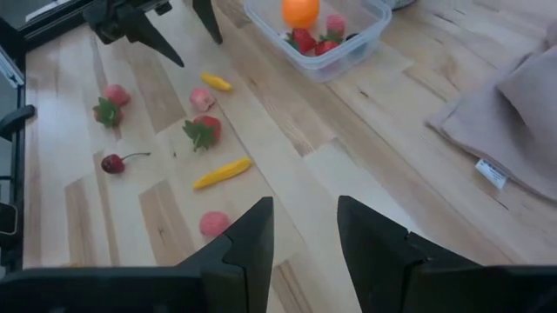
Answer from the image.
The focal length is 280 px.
Operator: Using depth, how far is the surface at (x=310, y=40) from the cherry @ (x=113, y=163)?
Robot: About 283 mm.
Operator: Depth to the surface at (x=114, y=251), please.
Robot: About 291 mm.
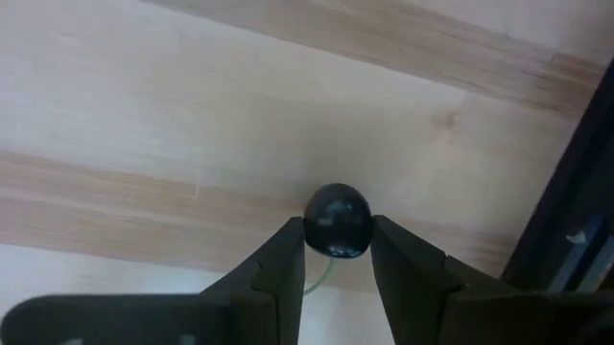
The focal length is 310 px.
Operator: Using depth, how far is the thin green stem @ (x=322, y=280) from the black frame rail @ (x=567, y=219)?
Robot: About 96 mm.
Operator: Depth to the surface at (x=574, y=82), please.
Robot: About 113 mm.
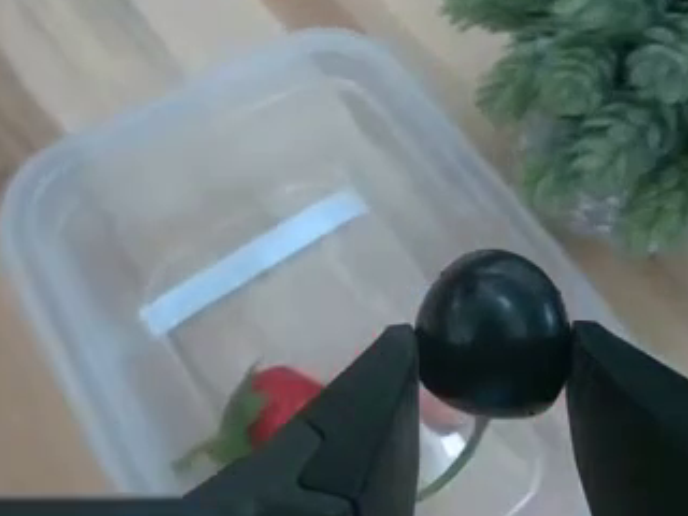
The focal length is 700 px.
Operator: Using depth, how far is the surface at (x=463, y=295) from the small dark cherry @ (x=493, y=332)?
Robot: About 7 mm.
Operator: Depth to the surface at (x=467, y=478), please.
Robot: About 214 mm.
